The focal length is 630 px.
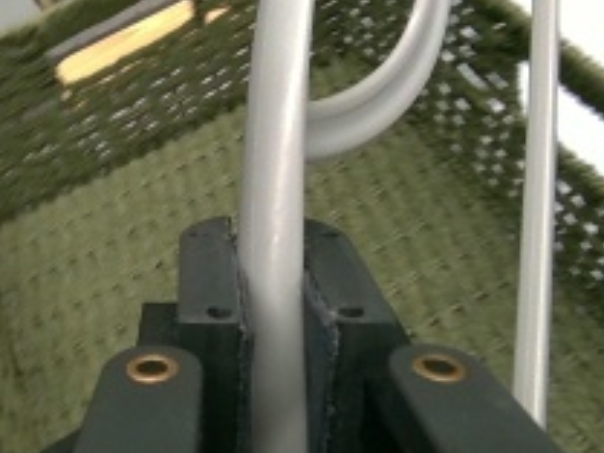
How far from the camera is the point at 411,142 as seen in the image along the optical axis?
35.9cm

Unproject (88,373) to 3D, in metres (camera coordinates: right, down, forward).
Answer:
(-0.105, 0.073, 0.296)

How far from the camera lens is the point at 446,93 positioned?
12.63 inches

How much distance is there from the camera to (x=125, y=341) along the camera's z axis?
0.30m

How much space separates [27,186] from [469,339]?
9.86 inches

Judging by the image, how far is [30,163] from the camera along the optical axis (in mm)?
338

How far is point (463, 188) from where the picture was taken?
0.34 m

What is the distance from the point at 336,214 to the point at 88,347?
14.6 cm

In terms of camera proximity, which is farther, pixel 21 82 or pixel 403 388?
pixel 21 82

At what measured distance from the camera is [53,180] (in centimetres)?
35.3

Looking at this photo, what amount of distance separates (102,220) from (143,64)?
91 mm

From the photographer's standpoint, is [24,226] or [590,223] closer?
[590,223]

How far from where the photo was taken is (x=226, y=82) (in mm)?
377

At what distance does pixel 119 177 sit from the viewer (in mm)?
365

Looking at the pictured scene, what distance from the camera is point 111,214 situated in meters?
0.35

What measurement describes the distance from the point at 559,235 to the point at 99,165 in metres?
0.24

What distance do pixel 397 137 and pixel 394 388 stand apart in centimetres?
30.1

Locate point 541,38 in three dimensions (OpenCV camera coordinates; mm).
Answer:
(82, -66, 237)

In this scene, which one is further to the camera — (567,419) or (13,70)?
(13,70)

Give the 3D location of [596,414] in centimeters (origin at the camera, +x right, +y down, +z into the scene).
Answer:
(11.6, 7.6, 27.4)

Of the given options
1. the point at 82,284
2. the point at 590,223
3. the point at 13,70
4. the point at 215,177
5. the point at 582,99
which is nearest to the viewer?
the point at 582,99

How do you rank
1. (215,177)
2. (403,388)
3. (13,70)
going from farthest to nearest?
(215,177) > (13,70) > (403,388)

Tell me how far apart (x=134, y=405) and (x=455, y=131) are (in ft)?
0.95
